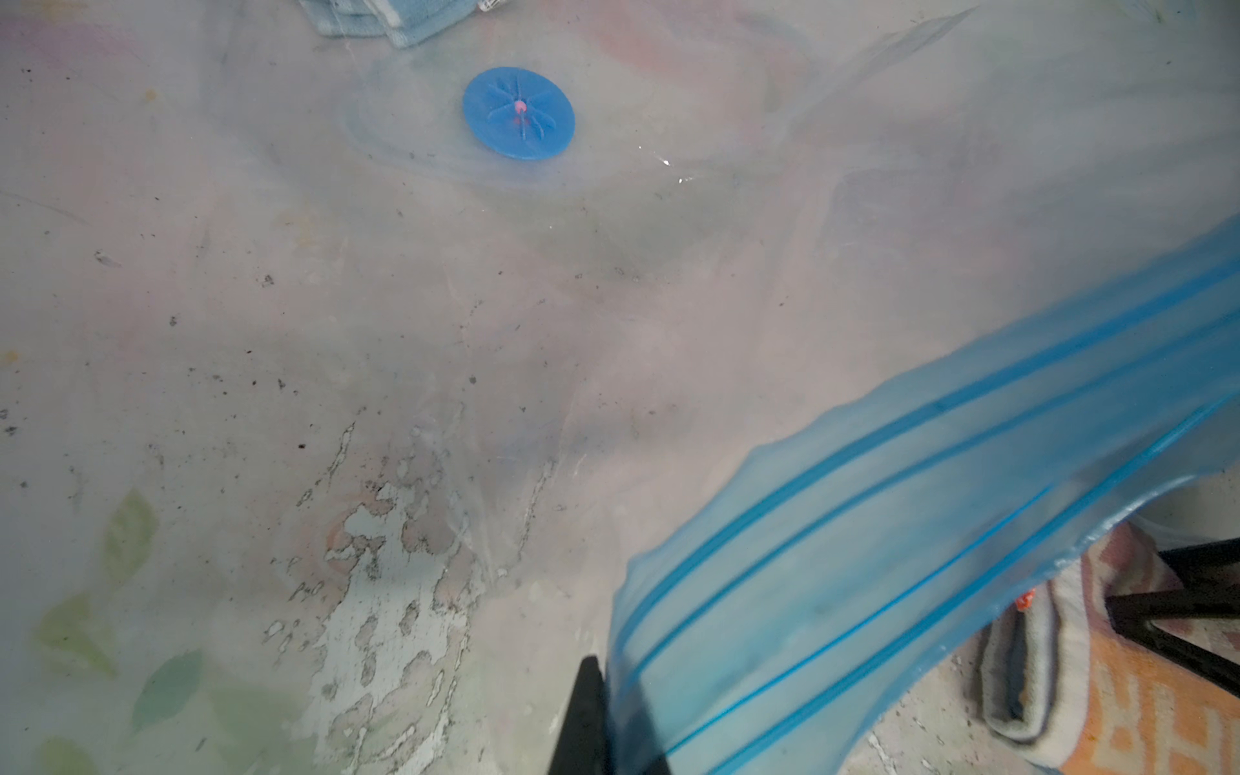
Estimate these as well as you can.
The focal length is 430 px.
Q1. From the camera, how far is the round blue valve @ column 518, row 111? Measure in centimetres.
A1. 21.7

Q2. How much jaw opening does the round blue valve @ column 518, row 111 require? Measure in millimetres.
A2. 55

